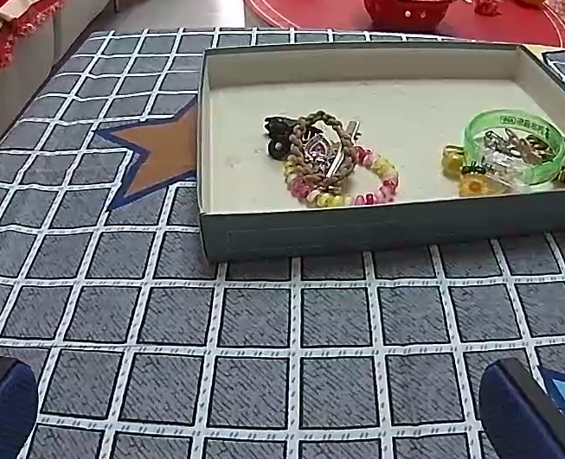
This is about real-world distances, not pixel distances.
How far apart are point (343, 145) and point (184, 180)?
0.348 ft

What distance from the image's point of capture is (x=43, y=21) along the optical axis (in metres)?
1.203

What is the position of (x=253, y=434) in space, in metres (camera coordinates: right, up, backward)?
(-0.012, -0.087, -0.214)

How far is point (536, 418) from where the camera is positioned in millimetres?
80

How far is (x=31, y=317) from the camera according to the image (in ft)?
0.852

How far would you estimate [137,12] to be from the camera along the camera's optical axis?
2154 mm

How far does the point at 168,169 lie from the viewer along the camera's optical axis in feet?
1.162

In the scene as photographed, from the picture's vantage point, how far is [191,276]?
281mm

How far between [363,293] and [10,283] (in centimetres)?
19.7

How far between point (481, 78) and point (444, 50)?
46mm

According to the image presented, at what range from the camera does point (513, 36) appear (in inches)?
33.73

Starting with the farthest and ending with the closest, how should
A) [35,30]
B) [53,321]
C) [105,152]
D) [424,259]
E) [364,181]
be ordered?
[35,30], [105,152], [364,181], [424,259], [53,321]

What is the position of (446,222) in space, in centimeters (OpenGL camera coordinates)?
(9.1, 0.3, -28.5)

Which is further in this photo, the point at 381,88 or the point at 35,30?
the point at 35,30

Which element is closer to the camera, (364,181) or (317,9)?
(364,181)

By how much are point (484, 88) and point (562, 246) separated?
197 millimetres

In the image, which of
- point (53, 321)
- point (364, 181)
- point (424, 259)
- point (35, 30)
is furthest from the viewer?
point (35, 30)

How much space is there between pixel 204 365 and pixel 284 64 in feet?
0.912

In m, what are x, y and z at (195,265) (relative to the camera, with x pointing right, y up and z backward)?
(-0.047, -0.020, -0.287)

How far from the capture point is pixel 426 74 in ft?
1.461

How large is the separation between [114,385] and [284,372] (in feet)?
0.257

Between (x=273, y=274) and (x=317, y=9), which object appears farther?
(x=317, y=9)

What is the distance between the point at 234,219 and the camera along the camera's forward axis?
0.877ft
